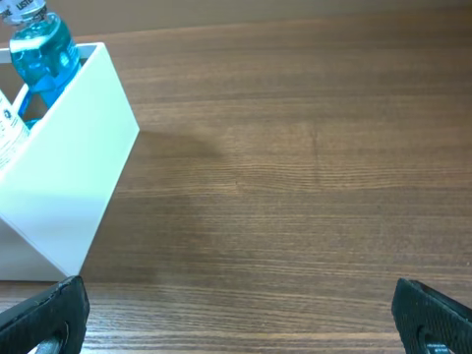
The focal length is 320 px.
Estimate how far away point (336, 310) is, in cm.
21.5
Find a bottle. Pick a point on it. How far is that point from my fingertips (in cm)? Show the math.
Where the fingertips would meet: pixel (248, 293), depth: about 9.5 cm
Bottle: pixel (45, 52), depth: about 22.8 cm
Forward = object depth - fingertip depth = 22.8 - 9.5 = 13.3 cm
Right of the fingertips: about -14.6 cm
Down from the fingertips: about -12.4 cm
Total distance = sqrt(forward^2 + right^2 + down^2) = sqrt(13.3^2 + (-14.6)^2 + (-12.4)^2) = 23.3 cm
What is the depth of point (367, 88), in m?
0.391
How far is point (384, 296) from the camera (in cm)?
21.8
